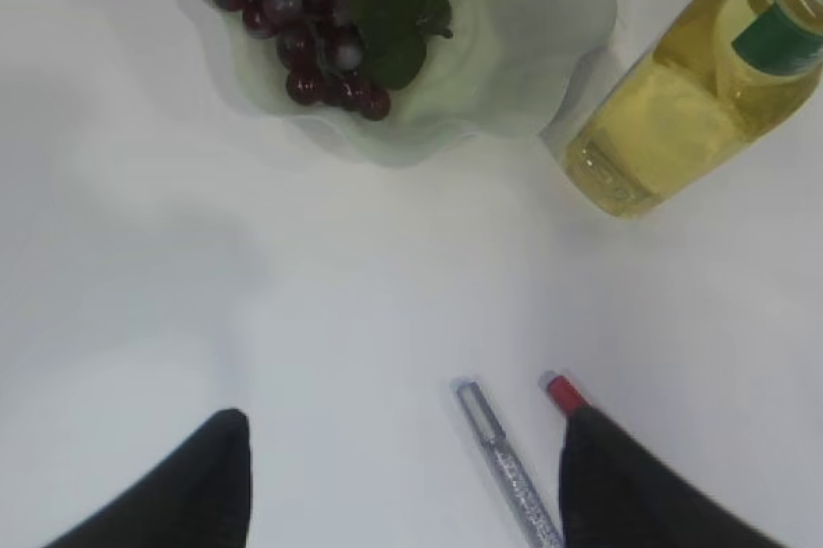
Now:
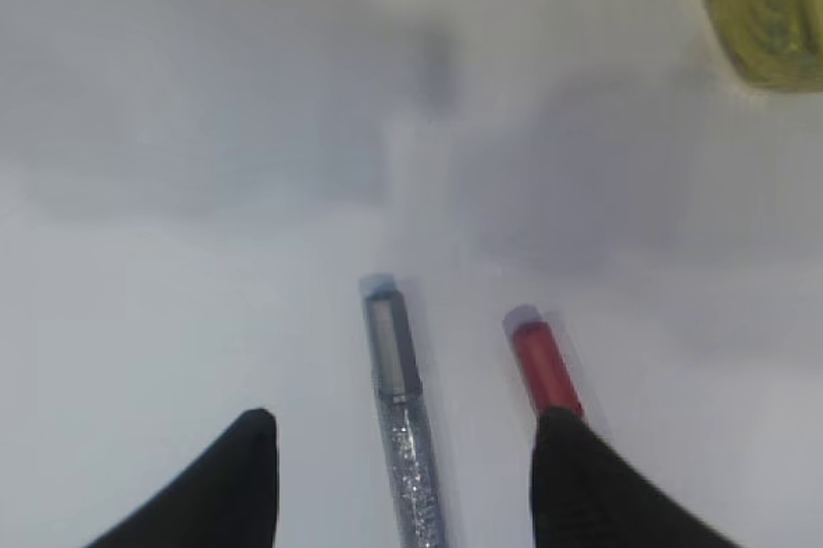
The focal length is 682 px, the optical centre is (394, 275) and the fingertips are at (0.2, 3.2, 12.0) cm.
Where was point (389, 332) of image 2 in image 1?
[475, 404]
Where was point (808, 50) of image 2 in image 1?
[642, 195]
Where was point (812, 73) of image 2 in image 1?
[651, 203]
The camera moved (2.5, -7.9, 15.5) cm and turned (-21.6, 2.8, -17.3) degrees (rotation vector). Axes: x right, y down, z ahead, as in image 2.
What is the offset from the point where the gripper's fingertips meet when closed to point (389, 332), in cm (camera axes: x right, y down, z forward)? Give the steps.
Same point in image 1: (475, 404)
Lens distortion: small
Corrected for the turn = (475, 404) rotated by (21.6, -2.8, 17.3) degrees = (438, 161)
Shift in y = 161 - 332 = -171 px
Pixels from centre = 161 - 275 = -114 px
Depth = (focal length * move down - pixels from centre * move ahead) / shift = (682 * (-7.9) - (-114) * 15.5) / (-171) = (-5387.8 - (-1767)) / (-171) = -3620.8 / (-171) = 21.2 cm
Right of the camera = (x - centre x) * depth / focal length = (389 - 394) * 21.2 / 682 = -0.2 cm
Down from the camera = (y - centre y) * depth / focal length = (332 - 275) * 21.2 / 682 = 1.8 cm
Offset = (right, down, depth) - fingertips = (-0.2, 1.8, 21.2) - (0.2, 3.2, 12.0) = (-0.4, -1.4, 9.2) cm
If I closed now, would that point be between the fingertips? no
